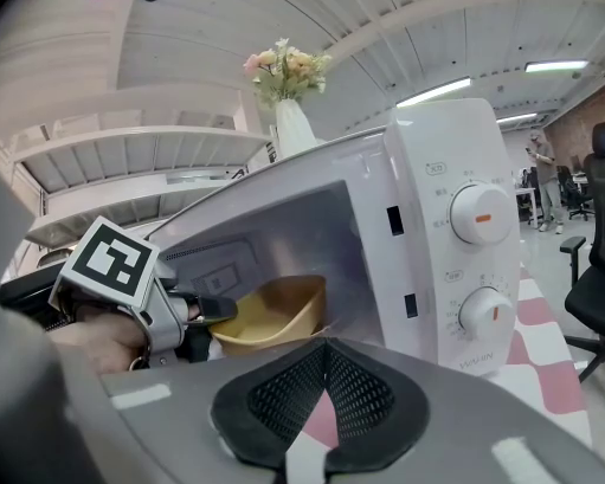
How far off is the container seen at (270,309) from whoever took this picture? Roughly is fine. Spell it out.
twenty-five centimetres
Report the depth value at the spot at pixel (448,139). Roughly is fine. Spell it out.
eight centimetres
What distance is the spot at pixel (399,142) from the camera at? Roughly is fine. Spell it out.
ten centimetres
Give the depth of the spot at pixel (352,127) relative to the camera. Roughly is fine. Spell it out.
three hundred forty-one centimetres
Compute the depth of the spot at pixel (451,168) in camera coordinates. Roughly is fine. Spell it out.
nine centimetres
